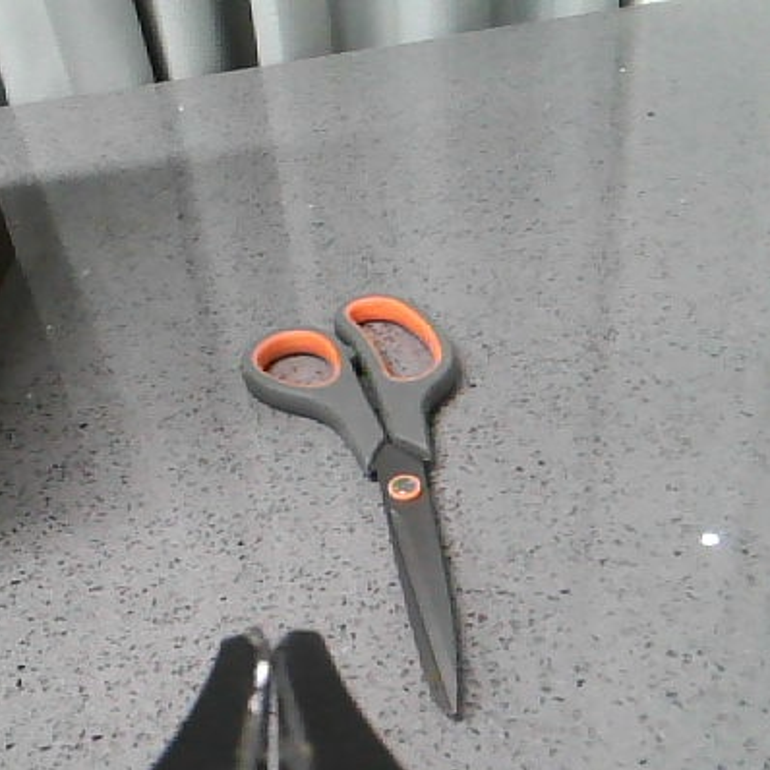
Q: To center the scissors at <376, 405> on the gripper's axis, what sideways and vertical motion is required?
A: right by 4.2 centimetres, down by 3.9 centimetres
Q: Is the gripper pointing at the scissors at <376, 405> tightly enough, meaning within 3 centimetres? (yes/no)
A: no
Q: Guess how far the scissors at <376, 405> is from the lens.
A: about 35.0 centimetres
